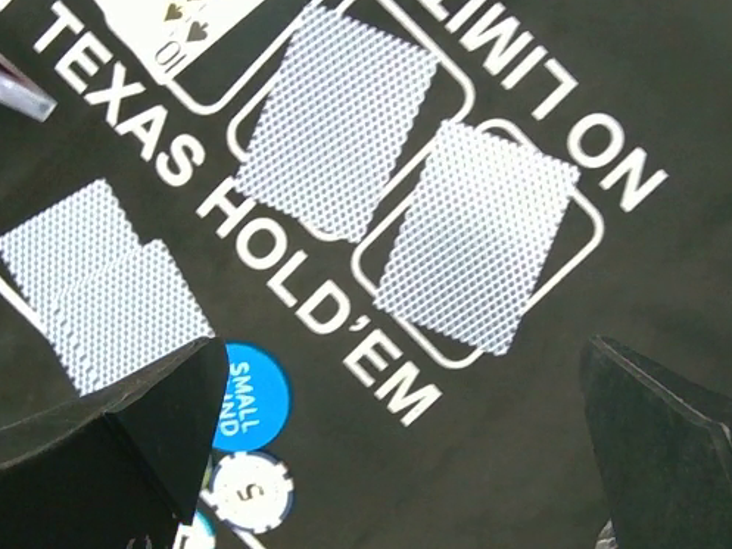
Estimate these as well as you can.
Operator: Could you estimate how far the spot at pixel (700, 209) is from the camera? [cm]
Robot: 25.8 centimeters or so.
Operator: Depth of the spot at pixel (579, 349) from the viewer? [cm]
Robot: Around 27.2 centimeters.
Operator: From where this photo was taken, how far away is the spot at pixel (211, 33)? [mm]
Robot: Approximately 283 millimeters.
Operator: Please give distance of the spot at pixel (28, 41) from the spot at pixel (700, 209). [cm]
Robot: Around 30.6 centimeters.
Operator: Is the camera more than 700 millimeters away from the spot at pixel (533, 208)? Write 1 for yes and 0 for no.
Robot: 0
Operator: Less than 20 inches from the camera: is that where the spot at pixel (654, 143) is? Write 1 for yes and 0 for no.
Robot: 1
